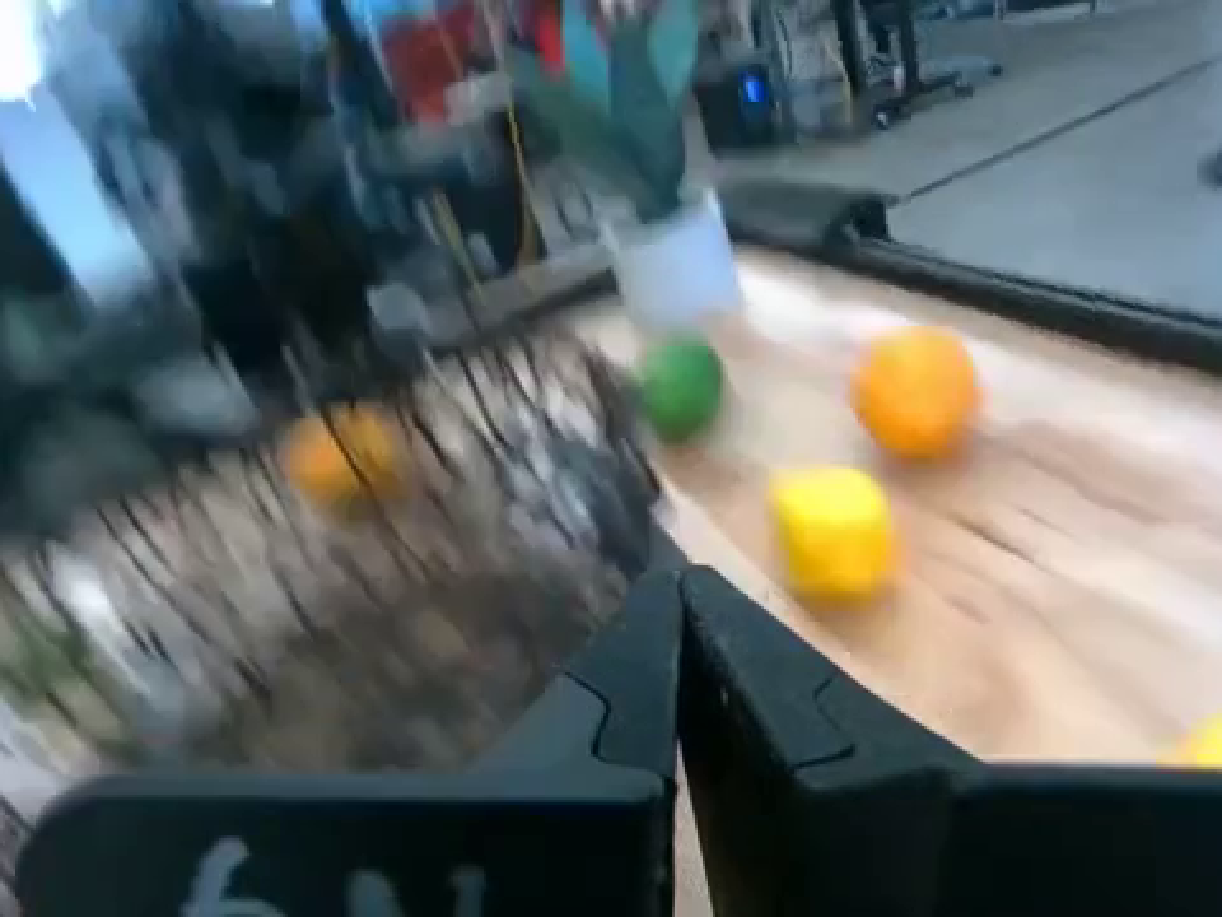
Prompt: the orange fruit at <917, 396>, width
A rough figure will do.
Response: Roughly 2 inches.

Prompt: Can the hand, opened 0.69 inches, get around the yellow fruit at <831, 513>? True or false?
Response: False.

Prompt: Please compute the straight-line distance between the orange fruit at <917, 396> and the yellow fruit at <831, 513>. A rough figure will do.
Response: Roughly 4 inches.

